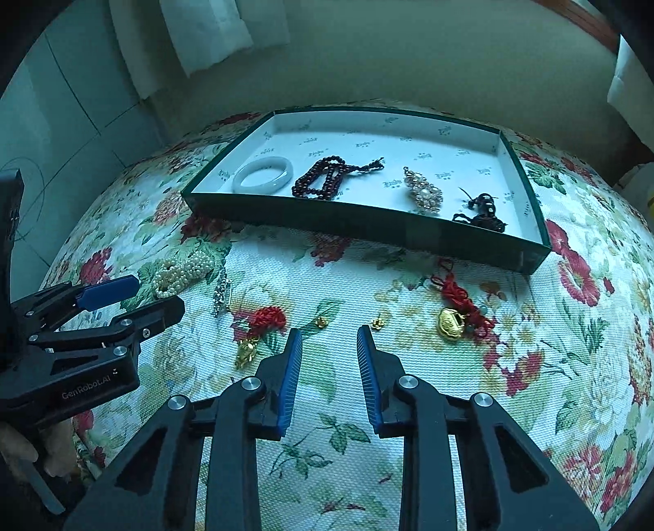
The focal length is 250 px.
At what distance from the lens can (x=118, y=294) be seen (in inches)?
5.73

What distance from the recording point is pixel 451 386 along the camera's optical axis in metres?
0.12

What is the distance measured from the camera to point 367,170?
0.795 feet

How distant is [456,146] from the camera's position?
0.26 m

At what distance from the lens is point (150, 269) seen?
20.9 centimetres

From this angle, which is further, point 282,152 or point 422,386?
point 282,152

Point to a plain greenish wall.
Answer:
[408, 53]

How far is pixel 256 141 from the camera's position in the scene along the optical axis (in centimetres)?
30.4

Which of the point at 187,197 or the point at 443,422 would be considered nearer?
the point at 443,422

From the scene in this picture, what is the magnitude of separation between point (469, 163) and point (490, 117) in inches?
13.42

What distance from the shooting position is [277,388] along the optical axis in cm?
7.4

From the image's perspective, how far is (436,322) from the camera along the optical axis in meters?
0.15

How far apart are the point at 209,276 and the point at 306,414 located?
133 millimetres

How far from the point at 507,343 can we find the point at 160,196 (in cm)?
42.9

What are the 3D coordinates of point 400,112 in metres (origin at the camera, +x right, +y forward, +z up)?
(0.093, 0.269, 0.210)

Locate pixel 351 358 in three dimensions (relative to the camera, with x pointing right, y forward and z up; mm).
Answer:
(13, 142, -51)

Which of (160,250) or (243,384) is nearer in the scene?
(243,384)

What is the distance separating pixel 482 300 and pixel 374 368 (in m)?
0.11
